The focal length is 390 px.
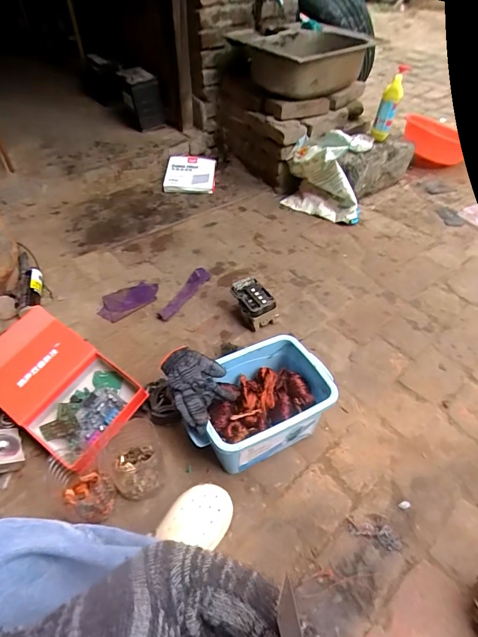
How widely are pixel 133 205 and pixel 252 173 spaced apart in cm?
47.9

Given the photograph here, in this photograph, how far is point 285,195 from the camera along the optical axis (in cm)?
147.5

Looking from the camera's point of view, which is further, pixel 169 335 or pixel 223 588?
pixel 169 335

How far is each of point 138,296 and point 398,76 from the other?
1089 mm

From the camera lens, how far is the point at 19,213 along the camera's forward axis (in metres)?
1.440

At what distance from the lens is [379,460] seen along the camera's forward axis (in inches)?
31.87

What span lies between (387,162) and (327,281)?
21.96 inches

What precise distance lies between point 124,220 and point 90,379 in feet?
2.436

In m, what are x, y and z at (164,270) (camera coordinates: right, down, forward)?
(-0.238, -0.152, 1.247)

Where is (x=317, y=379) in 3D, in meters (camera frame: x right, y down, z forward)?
(0.164, 0.127, 0.814)

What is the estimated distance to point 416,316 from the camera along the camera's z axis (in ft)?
3.494

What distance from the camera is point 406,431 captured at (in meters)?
0.852

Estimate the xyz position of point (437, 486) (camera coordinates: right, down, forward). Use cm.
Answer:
(39.2, 33.2, 77.1)

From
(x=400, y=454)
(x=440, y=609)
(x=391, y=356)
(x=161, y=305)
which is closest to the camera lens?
(x=440, y=609)

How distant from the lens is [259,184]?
150.0 centimetres

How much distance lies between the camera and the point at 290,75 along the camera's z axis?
1.203 m

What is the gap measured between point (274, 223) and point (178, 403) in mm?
838

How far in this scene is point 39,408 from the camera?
2.743ft

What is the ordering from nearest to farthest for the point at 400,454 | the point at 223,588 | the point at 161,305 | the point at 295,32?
the point at 223,588, the point at 400,454, the point at 161,305, the point at 295,32

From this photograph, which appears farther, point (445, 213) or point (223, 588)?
point (445, 213)

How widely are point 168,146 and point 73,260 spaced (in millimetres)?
607

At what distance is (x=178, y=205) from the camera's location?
143.9 cm

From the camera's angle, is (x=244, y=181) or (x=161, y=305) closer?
(x=161, y=305)
